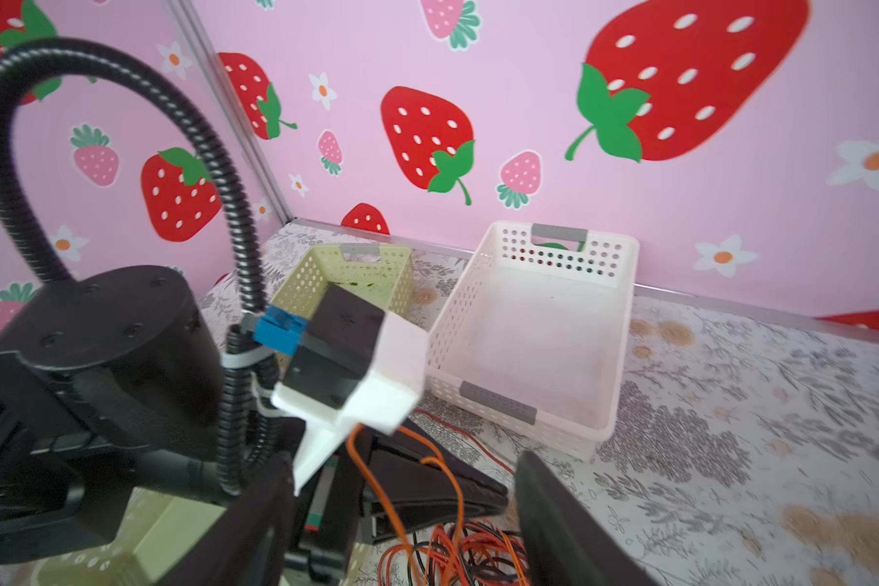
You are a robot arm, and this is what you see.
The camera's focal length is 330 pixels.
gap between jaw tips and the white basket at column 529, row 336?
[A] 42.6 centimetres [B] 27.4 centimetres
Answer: A
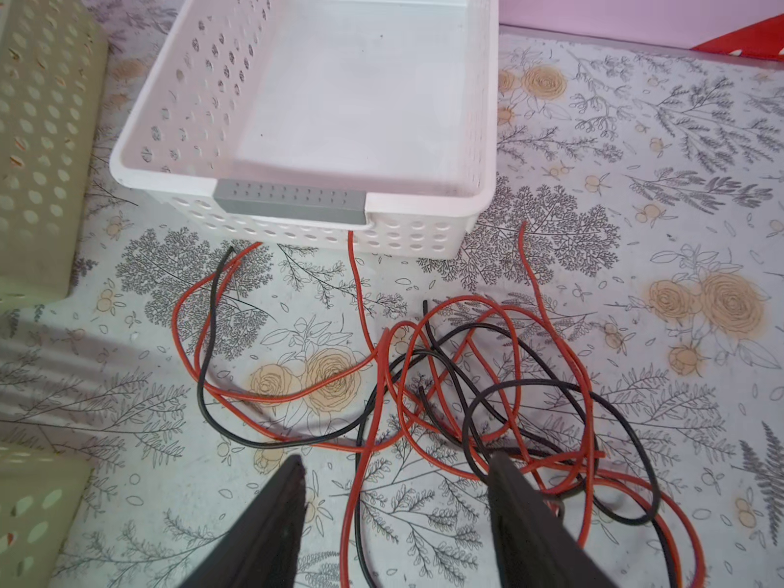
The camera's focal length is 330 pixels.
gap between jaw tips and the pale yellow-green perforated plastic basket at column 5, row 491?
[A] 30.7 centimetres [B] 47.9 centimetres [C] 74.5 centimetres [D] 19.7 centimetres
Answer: D
